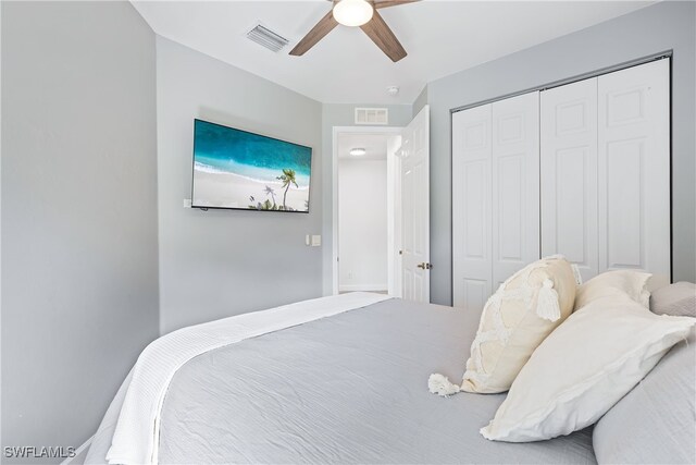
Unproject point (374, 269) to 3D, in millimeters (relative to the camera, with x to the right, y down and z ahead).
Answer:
(519, 720, 6473)

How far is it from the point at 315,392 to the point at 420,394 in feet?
0.93

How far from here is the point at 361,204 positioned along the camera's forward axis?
6488 millimetres

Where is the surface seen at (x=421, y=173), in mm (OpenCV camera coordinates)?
(676, -541, 3061)

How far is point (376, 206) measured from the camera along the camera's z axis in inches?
255

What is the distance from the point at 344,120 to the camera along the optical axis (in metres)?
3.66

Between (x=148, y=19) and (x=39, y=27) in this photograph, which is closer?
(x=39, y=27)

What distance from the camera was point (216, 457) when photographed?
755 millimetres

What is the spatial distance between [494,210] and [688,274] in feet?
3.98

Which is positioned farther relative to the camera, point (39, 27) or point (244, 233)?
point (244, 233)

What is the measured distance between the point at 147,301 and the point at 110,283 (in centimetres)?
40

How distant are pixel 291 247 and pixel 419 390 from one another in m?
2.60

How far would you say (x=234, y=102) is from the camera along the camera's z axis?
2881mm

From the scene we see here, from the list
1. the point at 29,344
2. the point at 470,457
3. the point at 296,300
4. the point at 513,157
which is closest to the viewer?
the point at 470,457

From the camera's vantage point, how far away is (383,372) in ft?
3.35

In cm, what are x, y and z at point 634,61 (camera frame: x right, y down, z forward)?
(184, -110, 213)

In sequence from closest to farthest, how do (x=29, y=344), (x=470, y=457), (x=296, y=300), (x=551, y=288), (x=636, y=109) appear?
(x=470, y=457) → (x=551, y=288) → (x=29, y=344) → (x=636, y=109) → (x=296, y=300)

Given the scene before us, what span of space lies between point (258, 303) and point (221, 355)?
2.01m

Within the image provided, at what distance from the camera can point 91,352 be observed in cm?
175

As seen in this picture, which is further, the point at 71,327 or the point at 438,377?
the point at 71,327

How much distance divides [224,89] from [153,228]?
4.27 ft

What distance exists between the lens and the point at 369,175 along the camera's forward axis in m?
6.47

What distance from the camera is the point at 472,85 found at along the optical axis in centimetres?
286
